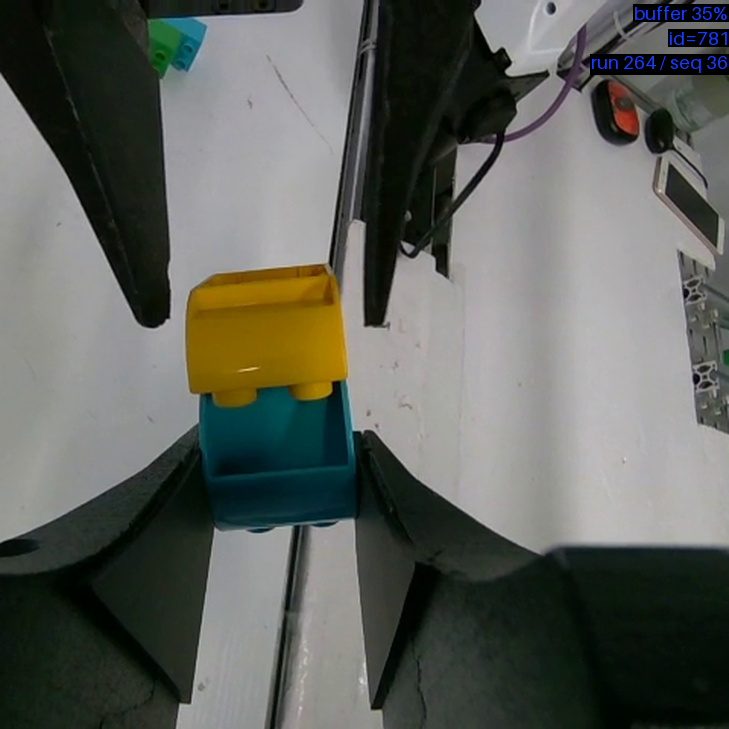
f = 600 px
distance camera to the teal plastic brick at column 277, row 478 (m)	0.12
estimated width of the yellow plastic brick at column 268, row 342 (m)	0.03
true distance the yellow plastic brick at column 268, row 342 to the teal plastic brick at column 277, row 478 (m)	0.03
